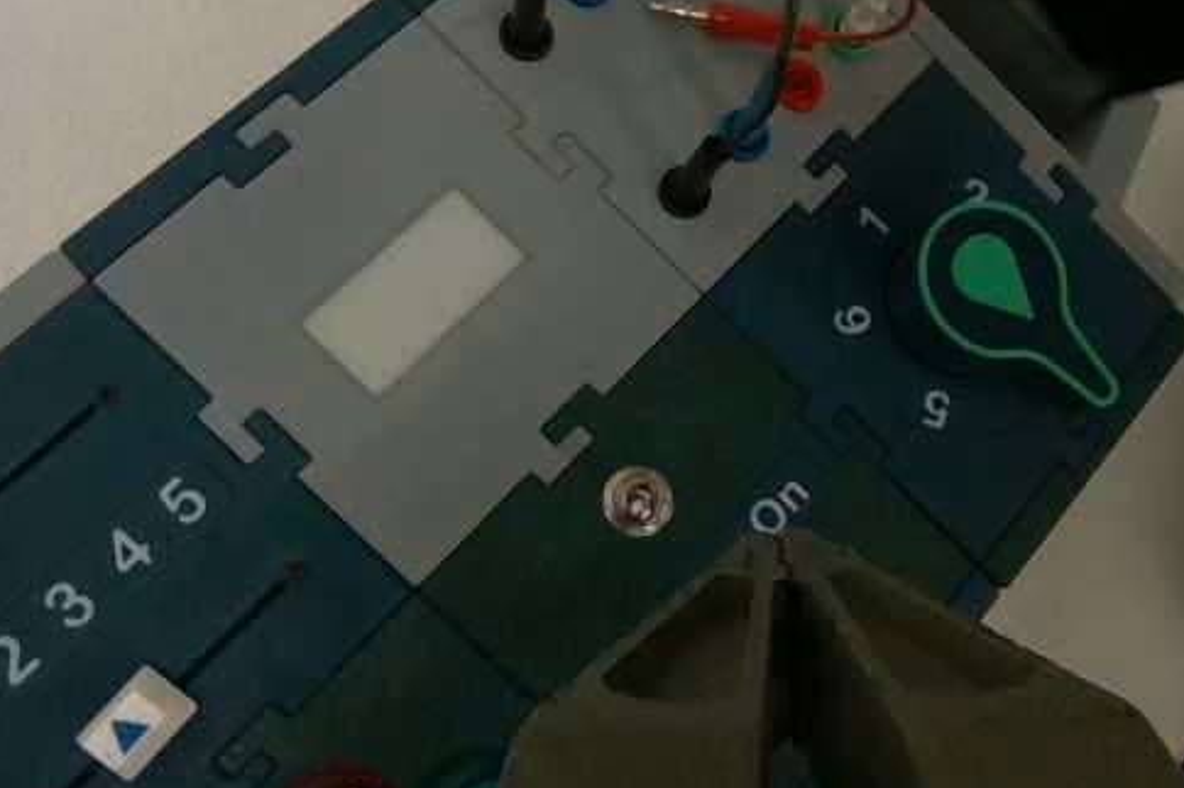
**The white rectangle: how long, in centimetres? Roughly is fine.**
5 cm

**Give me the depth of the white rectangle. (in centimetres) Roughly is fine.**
25 cm

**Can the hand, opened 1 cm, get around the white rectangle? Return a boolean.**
False

